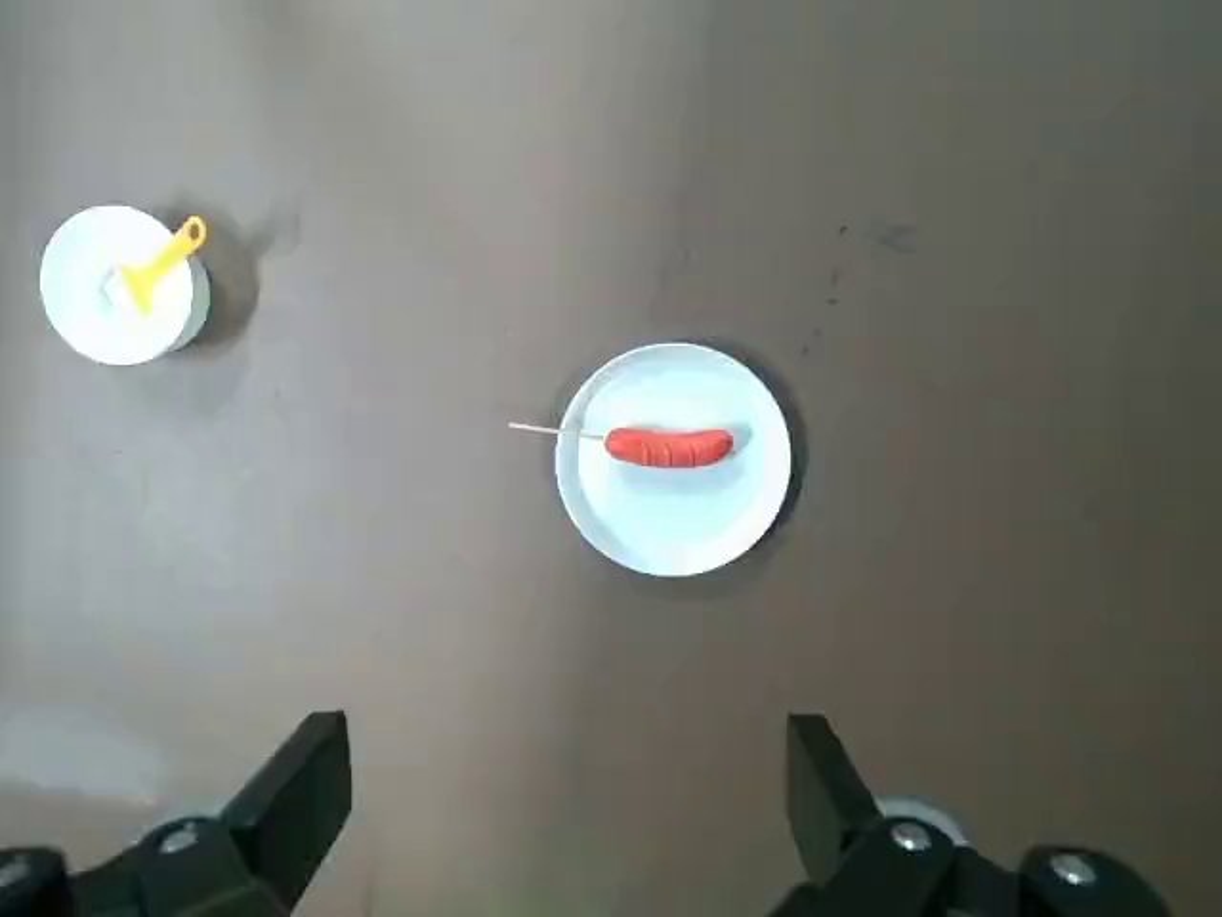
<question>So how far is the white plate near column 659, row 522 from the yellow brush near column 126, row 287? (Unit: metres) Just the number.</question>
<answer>0.467</answer>
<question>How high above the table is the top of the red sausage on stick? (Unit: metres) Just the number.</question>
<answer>0.031</answer>
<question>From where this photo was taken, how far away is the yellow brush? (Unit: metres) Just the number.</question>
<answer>0.587</answer>
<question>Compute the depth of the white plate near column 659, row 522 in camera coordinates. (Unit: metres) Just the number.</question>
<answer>0.602</answer>
